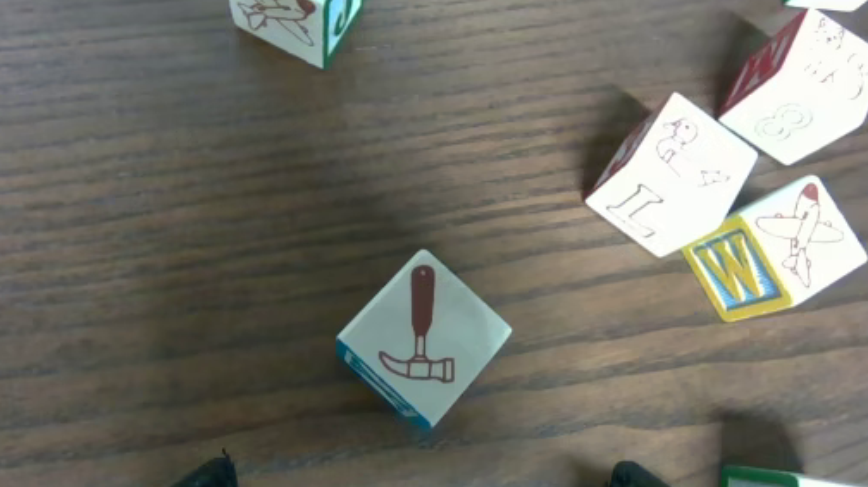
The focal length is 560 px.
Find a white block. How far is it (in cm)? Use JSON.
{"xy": [803, 90], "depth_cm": 17.1}
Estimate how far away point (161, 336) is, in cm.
14.9
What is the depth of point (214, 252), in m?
0.157
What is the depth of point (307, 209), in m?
0.164
